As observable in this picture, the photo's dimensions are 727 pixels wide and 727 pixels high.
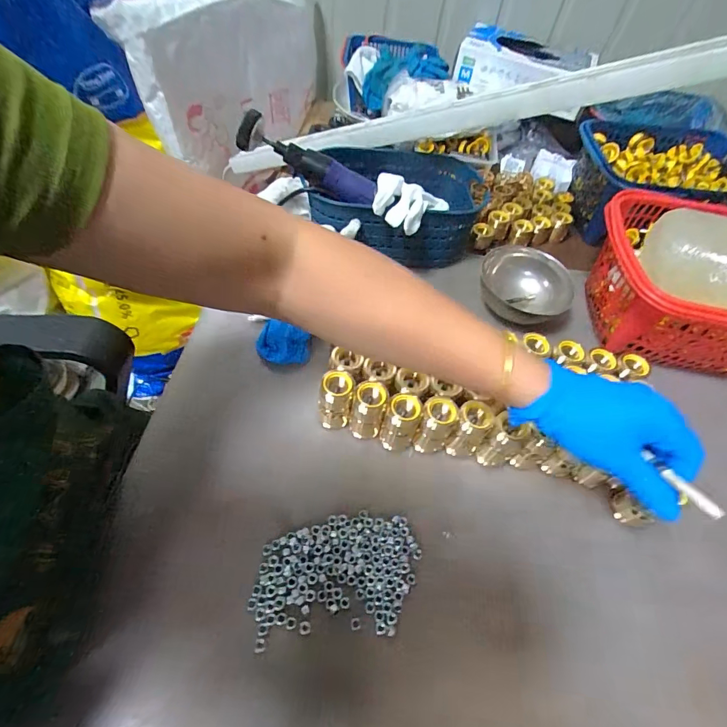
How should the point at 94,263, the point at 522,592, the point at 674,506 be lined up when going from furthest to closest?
the point at 522,592 > the point at 674,506 > the point at 94,263

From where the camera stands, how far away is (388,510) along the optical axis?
14.86 inches

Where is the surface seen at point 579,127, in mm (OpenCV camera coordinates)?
(314, -344, 608)

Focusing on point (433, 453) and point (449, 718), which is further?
point (433, 453)

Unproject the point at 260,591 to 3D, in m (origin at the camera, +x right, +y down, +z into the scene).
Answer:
(-0.077, 0.171, 0.313)

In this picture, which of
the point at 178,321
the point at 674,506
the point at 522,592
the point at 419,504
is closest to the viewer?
the point at 674,506

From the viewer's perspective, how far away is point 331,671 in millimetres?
317

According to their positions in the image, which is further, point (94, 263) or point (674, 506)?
point (674, 506)

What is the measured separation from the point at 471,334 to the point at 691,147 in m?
0.60

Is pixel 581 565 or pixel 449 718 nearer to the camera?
pixel 449 718

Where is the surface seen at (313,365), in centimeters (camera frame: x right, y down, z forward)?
(-5.1, 0.2, 43.3)

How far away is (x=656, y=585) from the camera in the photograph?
35.1cm

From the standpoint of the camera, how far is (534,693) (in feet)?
0.99

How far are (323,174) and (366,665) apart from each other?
1.634ft

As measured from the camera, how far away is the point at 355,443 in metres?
0.41

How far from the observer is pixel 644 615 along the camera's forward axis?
335mm

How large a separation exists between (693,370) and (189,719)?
1.902 feet

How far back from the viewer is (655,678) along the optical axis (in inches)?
12.18

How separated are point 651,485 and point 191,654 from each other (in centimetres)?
36.3

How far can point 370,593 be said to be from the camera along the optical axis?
1.067 ft

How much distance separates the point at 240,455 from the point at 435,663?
0.779 feet

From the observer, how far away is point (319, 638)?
1.073 feet

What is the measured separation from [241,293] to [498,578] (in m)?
0.30
